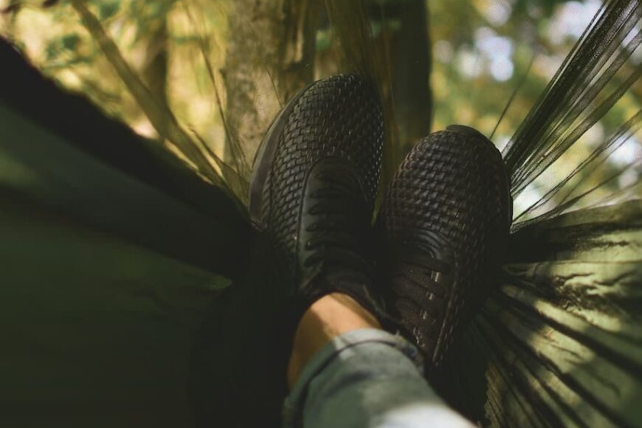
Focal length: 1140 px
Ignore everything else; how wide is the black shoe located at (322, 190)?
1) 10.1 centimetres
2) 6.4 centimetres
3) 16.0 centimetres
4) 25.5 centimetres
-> 1) 10.1 centimetres
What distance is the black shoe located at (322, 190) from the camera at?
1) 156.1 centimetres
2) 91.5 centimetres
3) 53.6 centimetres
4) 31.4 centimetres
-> 2) 91.5 centimetres
